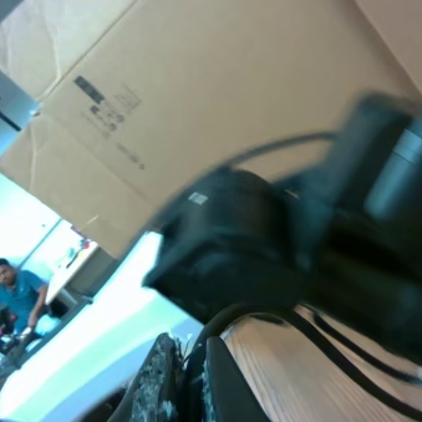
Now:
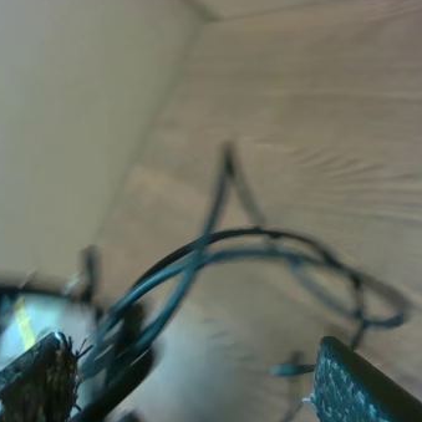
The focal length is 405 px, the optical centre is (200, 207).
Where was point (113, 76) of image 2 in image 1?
[321, 154]
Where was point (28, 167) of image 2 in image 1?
hidden
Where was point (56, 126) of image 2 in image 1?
hidden
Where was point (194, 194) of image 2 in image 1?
hidden
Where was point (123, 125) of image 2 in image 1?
hidden
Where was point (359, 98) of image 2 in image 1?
out of view
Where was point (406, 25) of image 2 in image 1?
out of view
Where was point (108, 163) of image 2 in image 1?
hidden
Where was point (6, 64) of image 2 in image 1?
[242, 126]
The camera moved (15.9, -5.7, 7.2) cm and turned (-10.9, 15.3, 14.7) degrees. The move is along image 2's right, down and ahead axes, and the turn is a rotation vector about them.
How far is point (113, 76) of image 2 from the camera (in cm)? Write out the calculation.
Same point in image 1: (321, 154)
Lens distortion: small
Without the rotation = (321, 154) rotated by (10.9, -15.3, -14.7) degrees = (186, 61)
Shift in x = 186 - 113 = 73 px
Pixels from centre = 186 - 200 = -14 px
Depth = (focal length · move right - pixels from centre · move ahead) / shift = (405 · 15.9 - (-14) · 7.2) / 73 = (6439.5 - (-100.8)) / 73 = 6540.3 / 73 = 89.6 cm
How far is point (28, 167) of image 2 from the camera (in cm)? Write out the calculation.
Same point in image 1: hidden, so can't triangulate
Estimated depth ≈ 83.9 cm
